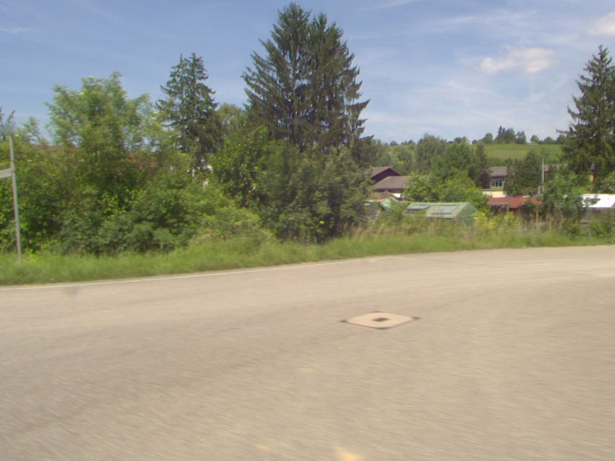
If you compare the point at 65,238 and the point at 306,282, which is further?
the point at 65,238

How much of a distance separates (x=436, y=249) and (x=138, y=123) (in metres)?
10.3

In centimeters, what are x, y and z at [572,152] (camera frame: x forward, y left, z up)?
(6276, -3144, 885)

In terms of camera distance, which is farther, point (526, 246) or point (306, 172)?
point (526, 246)

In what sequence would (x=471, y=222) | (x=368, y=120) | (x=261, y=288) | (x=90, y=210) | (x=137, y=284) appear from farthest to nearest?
1. (x=368, y=120)
2. (x=471, y=222)
3. (x=90, y=210)
4. (x=137, y=284)
5. (x=261, y=288)

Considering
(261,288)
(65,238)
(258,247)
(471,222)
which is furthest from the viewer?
(471,222)

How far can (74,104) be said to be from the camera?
685 inches

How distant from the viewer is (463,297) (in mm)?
8872

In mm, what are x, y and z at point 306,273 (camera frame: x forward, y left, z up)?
(12160, 8, -914)

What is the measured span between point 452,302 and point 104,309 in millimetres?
5220

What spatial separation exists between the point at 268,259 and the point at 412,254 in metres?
5.02

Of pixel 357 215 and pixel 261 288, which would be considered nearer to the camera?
pixel 261 288

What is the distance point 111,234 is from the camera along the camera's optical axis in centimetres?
1615

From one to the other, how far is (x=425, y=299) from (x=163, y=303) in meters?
4.11

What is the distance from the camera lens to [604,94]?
59609 millimetres

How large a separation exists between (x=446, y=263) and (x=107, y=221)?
9.93 metres

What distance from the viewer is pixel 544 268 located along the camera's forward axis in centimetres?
1273

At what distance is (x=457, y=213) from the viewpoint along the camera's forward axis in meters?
22.6

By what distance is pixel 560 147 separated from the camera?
207ft

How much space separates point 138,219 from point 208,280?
6.10 metres

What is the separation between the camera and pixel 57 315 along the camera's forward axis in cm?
789

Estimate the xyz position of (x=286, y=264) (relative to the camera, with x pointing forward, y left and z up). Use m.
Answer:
(14.09, 0.51, -0.84)

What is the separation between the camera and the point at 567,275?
445 inches
